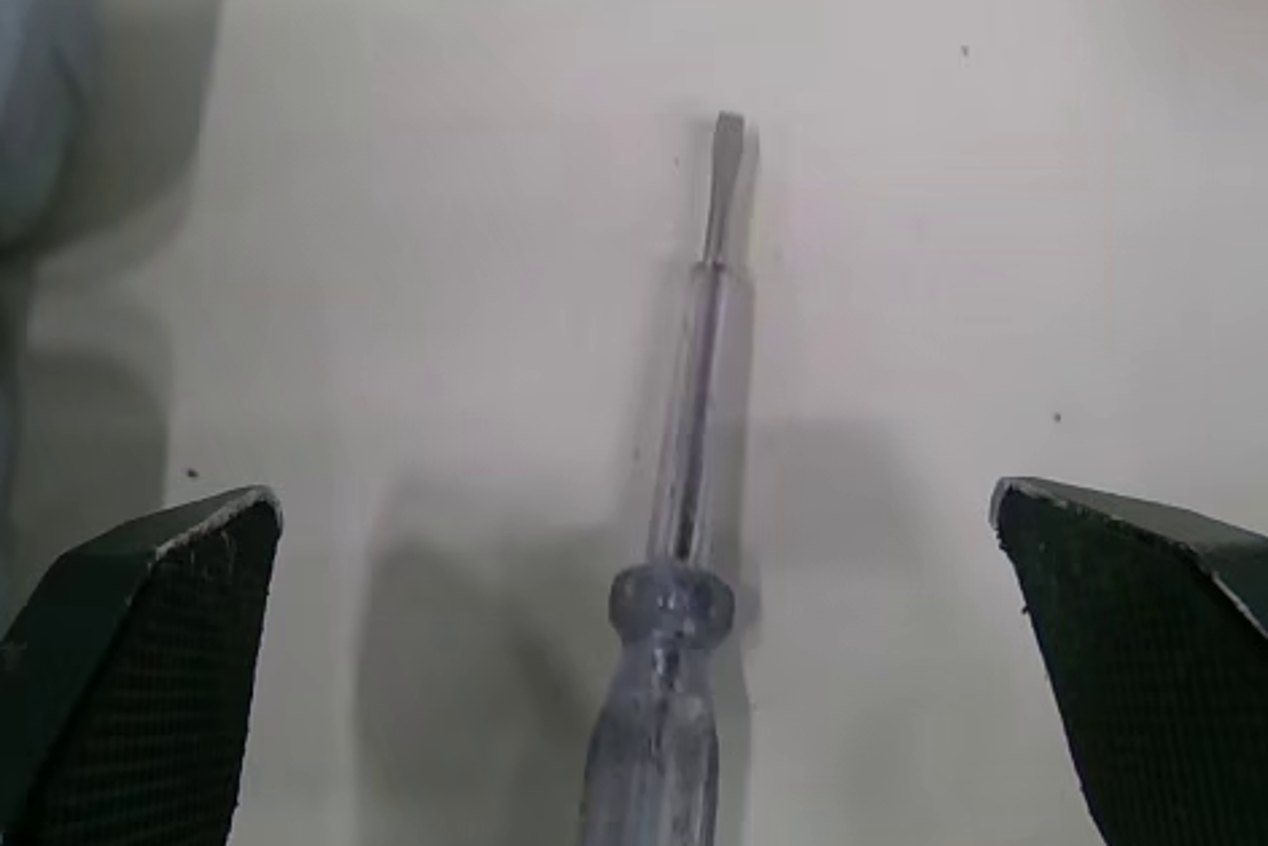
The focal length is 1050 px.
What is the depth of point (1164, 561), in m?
0.075
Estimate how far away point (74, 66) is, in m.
0.135
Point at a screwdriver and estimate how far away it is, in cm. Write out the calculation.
Location: (647, 804)
Edge pixels: (610, 593), (733, 604)
Span in the image = sqrt((733 - 610)**2 + (604 - 593)**2) = 123 px
Actual span ~ 1.3 cm
Distance = focal length * actual span / span in the image = 1050 * 1.3 / 123 = 11.1 cm
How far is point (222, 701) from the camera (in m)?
0.082
